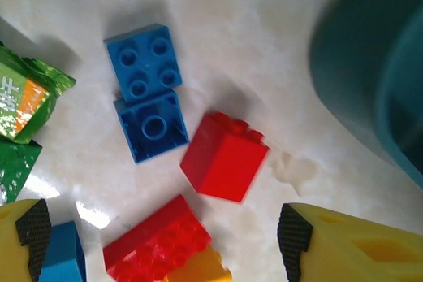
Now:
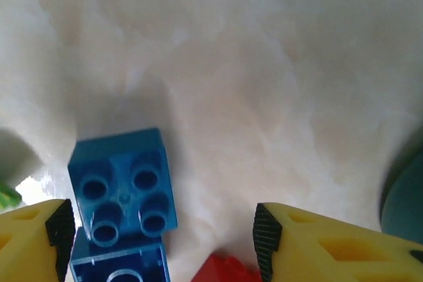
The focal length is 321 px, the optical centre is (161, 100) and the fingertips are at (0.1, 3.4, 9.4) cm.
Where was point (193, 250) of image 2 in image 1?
[192, 112]
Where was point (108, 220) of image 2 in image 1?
[139, 80]
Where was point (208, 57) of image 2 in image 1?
out of view
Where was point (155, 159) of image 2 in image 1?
[164, 35]
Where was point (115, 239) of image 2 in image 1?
[145, 92]
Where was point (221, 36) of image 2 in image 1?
out of view
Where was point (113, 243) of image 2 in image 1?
[145, 95]
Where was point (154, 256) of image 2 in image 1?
[171, 102]
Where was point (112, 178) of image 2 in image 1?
[138, 51]
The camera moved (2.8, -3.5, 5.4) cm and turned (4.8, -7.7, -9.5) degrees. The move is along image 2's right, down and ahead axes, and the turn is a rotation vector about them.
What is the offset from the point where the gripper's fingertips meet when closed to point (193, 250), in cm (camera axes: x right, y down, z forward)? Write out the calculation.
In image 1: (192, 112)
Lens distortion: small
Corrected for the turn = (192, 112) rotated by (-4.8, 7.7, 9.5) degrees = (232, 148)
Disparity in y = 148 - 250 = -102 px
Pixels from centre = 148 - 100 = 48 px
Depth = (focal length · move down - pixels from centre · move ahead) / disparity = (321 · (-3.5) - 48 · 5.4) / (-102) = (-1123.5 - 259.2) / (-102) = -1382.7 / (-102) = 13.6 cm
Right of the camera = (x - centre x) · depth / focal length = (193 - 161) · 13.6 / 321 = 1.4 cm
Down from the camera = (y - centre y) · depth / focal length = (250 - 100) · 13.6 / 321 = 6.4 cm
From the fingertips = (right, down, depth) - fingertips = (1.4, 6.4, 13.6) - (0.1, 3.4, 9.4) = (1.3, 3.0, 4.2) cm
If I closed now, would that point be between the fingertips? no
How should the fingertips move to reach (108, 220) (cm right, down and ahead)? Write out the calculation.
In image 1: (139, 80)
Lens distortion: small
Corrected for the turn = (139, 80) rotated by (-4.8, 7.7, 9.5) degrees = (183, 107)
Disparity in y = 107 - 220 = -113 px
Pixels from centre = 107 - 100 = 7 px
Depth = (focal length · move down - pixels from centre · move ahead) / disparity = (321 · (-3.5) - 7 · 5.4) / (-113) = (-1123.5 - 37.8) / (-113) = -1161.3 / (-113) = 10.3 cm
Right of the camera = (x - centre x) · depth / focal length = (108 - 161) · 10.3 / 321 = -1.7 cm
Down from the camera = (y - centre y) · depth / focal length = (220 - 100) · 10.3 / 321 = 3.9 cm
From the fingertips = (right, down, depth) - fingertips = (-1.7, 3.9, 10.3) - (0.1, 3.4, 9.4) = (-1.8, 0.5, 0.9) cm
If I closed now, would that point be between the fingertips? maybe
